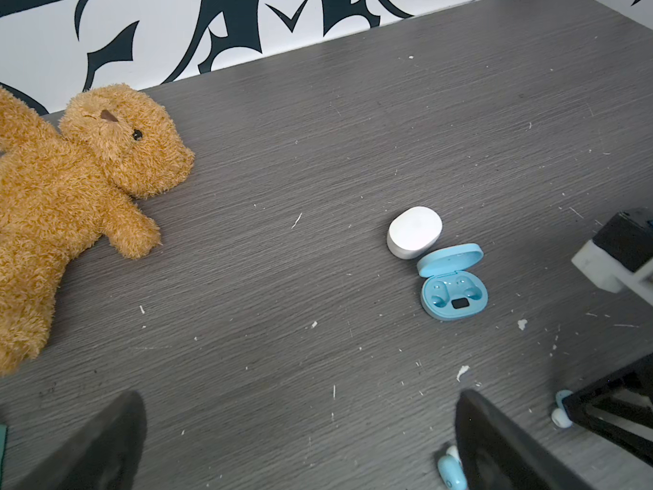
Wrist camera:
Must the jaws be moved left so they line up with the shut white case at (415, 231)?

No.

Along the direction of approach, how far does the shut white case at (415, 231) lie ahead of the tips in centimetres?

23.1 cm.

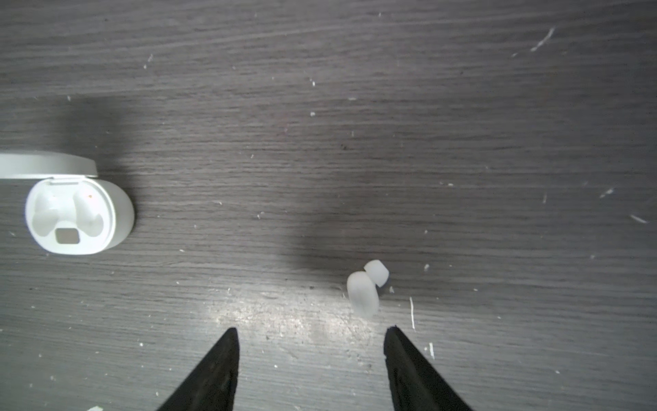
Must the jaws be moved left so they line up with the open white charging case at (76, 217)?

Yes.

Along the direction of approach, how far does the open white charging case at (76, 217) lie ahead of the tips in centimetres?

4.9 cm.

